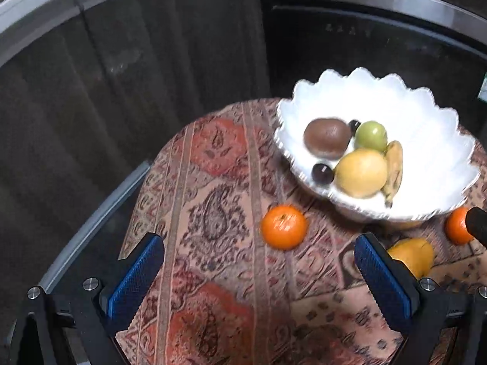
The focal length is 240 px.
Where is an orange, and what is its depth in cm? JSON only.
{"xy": [284, 225], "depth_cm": 23.0}
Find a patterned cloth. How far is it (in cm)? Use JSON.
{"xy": [239, 322], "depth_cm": 19.5}
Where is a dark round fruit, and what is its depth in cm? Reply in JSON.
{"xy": [322, 173], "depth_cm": 26.2}
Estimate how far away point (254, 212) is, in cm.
28.1
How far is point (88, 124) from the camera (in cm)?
30.6
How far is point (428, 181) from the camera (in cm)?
26.5
